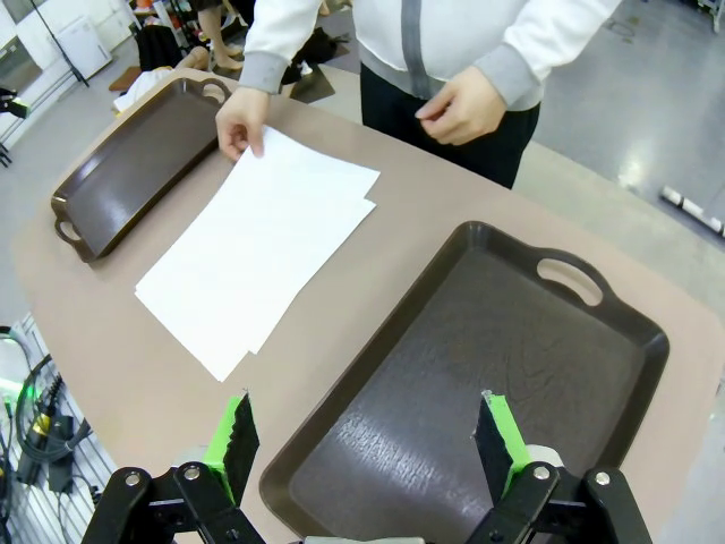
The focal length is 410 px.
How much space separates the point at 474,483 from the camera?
355mm

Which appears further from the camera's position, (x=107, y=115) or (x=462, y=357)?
(x=107, y=115)

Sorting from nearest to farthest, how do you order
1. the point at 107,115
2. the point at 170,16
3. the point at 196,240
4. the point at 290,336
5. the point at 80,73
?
the point at 290,336, the point at 196,240, the point at 170,16, the point at 107,115, the point at 80,73

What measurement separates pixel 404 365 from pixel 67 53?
4.028 m

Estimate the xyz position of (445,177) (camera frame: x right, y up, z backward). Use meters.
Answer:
(0.110, 0.144, -0.536)

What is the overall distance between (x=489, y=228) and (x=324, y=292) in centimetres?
20.8

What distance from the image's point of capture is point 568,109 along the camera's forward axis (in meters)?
1.812

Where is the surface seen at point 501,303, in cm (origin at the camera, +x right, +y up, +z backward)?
(15.2, -2.2, -43.8)

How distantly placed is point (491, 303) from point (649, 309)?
20.4 cm

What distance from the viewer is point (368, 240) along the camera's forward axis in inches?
19.92

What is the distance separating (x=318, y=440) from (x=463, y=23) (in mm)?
550

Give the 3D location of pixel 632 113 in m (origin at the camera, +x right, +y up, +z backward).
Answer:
(1.471, 0.932, -1.767)

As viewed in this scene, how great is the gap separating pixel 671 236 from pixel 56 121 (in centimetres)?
441.0

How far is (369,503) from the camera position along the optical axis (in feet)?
1.184

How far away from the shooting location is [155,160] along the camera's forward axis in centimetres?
65.4

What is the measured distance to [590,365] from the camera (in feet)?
1.274

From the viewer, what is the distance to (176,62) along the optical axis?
7.679ft

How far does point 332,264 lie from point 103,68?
3992 mm

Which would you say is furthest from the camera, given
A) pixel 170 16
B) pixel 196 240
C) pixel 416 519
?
pixel 170 16

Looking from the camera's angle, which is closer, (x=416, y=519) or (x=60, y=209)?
(x=416, y=519)

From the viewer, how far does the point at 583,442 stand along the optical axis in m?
0.353

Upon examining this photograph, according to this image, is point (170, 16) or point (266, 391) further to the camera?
point (170, 16)

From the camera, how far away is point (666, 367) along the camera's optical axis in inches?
14.66
